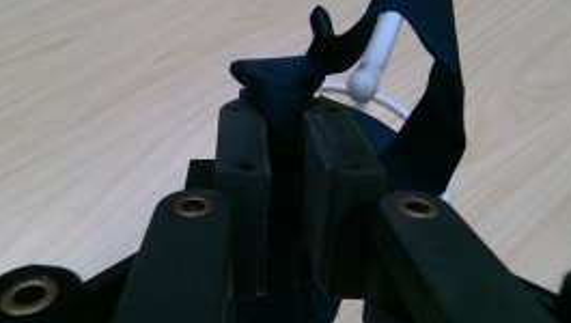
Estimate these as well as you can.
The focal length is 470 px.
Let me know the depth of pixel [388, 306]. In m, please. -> Estimated at 0.079 m.
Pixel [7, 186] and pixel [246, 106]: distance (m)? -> Roughly 0.225 m in a straight line.
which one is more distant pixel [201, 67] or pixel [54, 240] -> I'd go with pixel [201, 67].
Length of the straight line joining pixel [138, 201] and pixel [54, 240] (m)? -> About 0.051 m.
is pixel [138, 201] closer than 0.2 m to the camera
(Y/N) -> N
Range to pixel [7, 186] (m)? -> About 0.271 m.
